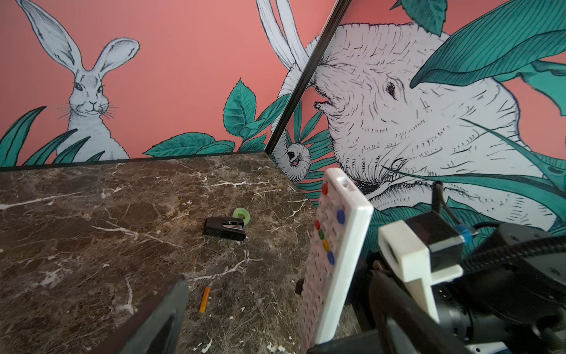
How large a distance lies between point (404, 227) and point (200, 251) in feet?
1.387

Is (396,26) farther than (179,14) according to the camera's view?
Yes

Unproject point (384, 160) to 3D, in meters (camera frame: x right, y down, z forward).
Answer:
(0.379, -0.034, 0.697)

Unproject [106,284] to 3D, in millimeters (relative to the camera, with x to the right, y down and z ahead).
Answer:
(-286, 180, 333)

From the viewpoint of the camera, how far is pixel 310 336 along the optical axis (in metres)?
0.173

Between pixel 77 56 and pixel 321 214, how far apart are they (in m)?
0.539

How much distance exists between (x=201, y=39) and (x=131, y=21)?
6.03 inches

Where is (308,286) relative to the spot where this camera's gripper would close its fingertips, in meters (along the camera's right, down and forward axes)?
(0.030, 0.048, 0.088)

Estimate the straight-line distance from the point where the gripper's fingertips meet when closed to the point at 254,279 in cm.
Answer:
41.6

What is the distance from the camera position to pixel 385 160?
69.5 cm

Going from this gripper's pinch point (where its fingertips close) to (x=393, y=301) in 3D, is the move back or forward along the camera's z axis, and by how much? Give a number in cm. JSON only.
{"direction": "back", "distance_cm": 2.0}

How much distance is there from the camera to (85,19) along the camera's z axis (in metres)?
0.365

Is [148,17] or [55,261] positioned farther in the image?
[148,17]

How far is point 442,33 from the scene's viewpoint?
564mm

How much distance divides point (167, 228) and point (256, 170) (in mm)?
403

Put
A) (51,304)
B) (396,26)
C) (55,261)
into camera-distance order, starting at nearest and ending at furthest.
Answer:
(51,304), (55,261), (396,26)

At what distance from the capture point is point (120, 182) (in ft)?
1.584

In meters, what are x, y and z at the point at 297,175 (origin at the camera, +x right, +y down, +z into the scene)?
(0.097, 0.023, 0.941)

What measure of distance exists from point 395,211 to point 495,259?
57.7cm

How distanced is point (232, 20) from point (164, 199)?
1.578 ft

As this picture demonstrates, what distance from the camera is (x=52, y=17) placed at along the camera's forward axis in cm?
33.9

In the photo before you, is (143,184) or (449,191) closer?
(143,184)

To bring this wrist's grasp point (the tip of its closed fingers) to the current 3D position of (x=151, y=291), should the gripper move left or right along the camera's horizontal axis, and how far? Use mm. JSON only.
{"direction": "left", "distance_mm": 224}

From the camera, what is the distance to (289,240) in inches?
23.79

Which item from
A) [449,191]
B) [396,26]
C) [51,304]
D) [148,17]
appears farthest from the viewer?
[396,26]

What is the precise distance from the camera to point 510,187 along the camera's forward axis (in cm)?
51.6

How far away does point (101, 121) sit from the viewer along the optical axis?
476mm
